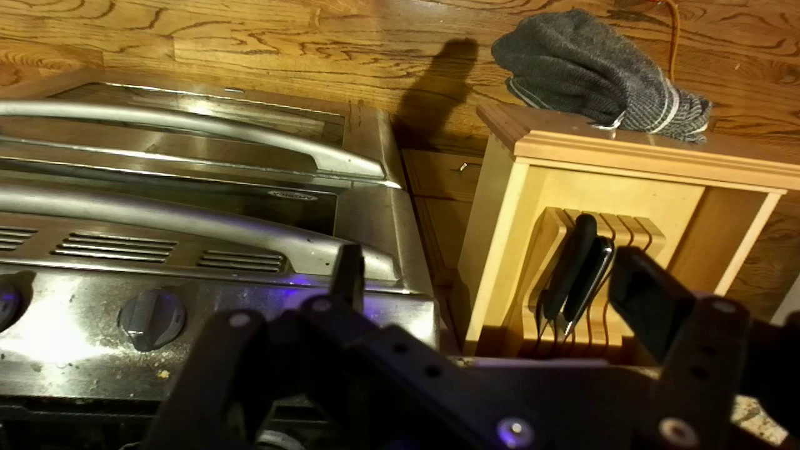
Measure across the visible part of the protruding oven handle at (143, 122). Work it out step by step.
Real size ≈ 54.8 cm
Edge pixels: (14, 100), (378, 162)
Apparent size = √((378 - 14)² + (162 - 100)²) = 369 px
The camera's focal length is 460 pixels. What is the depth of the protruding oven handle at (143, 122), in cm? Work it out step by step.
Distance from the camera = focal length · real size / apparent size = 460 · 54.8 / 369 = 68.3 cm
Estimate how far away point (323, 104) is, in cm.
113.6
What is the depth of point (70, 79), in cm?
98.6
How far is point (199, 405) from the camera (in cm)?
8.2
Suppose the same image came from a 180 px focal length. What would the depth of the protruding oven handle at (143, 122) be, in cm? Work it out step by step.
Distance from the camera = focal length · real size / apparent size = 180 · 54.8 / 369 = 26.7 cm
